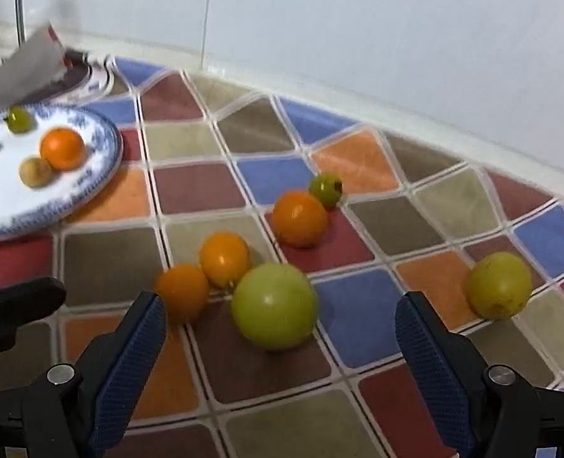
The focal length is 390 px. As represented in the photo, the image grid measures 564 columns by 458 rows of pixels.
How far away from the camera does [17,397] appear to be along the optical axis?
0.068m

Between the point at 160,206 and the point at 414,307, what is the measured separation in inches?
8.82

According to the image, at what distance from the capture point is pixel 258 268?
210 millimetres

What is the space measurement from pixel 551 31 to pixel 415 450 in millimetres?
350

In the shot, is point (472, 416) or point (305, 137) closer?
point (472, 416)

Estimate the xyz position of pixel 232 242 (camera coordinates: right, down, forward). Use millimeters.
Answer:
(-30, 9, 232)

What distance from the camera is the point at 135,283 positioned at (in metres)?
0.228

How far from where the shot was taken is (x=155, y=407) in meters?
0.174

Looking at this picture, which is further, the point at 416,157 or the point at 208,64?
the point at 208,64

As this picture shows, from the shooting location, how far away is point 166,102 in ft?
1.305

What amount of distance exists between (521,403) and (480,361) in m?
0.018

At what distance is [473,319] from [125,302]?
0.231 meters

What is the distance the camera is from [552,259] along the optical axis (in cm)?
30.6

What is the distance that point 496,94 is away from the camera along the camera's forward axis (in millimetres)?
313

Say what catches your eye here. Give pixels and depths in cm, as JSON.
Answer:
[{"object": "chequered bench", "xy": [295, 437], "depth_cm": 17.5}, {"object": "large round green fruit", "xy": [274, 305], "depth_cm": 19.4}]

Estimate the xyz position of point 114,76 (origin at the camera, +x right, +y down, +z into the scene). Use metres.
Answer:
(-0.201, -0.177, 0.406)

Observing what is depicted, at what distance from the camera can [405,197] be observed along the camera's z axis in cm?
34.4

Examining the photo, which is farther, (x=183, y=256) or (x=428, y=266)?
(x=428, y=266)
